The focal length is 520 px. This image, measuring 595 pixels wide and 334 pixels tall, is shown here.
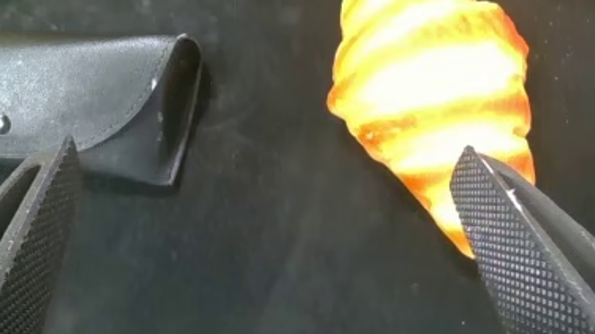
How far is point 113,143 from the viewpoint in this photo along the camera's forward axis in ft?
0.78

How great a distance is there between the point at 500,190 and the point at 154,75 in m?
0.17

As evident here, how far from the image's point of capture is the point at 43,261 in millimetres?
93

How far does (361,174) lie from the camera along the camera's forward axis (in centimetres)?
25.3

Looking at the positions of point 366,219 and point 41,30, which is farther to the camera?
point 41,30

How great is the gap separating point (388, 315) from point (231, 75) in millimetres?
140

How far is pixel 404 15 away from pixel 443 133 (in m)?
0.05

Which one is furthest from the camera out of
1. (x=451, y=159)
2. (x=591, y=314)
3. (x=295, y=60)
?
(x=295, y=60)

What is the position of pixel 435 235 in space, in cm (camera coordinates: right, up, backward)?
(6.3, -3.2, -24.7)

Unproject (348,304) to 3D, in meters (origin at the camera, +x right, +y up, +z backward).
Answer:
(0.023, -0.064, -0.240)

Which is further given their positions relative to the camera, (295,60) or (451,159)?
(295,60)

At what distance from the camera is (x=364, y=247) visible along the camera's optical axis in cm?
24.6

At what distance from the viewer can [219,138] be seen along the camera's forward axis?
0.846ft

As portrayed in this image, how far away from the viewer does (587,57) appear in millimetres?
262

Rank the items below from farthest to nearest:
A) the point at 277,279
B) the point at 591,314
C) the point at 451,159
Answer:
the point at 277,279
the point at 451,159
the point at 591,314

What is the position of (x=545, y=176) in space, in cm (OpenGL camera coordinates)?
(11.2, -0.5, -25.2)

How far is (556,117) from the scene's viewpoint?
25.7cm

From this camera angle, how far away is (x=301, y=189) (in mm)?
252

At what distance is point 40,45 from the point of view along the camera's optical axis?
232mm

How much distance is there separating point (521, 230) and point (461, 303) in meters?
0.15

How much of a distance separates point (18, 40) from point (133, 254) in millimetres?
119

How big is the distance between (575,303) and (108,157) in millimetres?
205

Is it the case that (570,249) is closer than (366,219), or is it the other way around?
(570,249)
